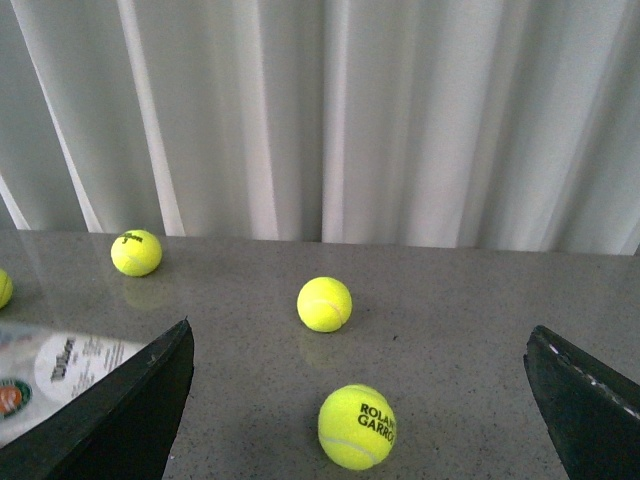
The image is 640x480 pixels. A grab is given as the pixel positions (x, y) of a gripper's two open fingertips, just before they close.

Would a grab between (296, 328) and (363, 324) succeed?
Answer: No

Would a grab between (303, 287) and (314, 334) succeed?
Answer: Yes

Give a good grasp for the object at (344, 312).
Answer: [[289, 302], [359, 315]]

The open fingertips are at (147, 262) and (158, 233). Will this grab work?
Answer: No

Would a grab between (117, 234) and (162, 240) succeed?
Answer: No

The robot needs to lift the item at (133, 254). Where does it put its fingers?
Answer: [[105, 262], [168, 246]]

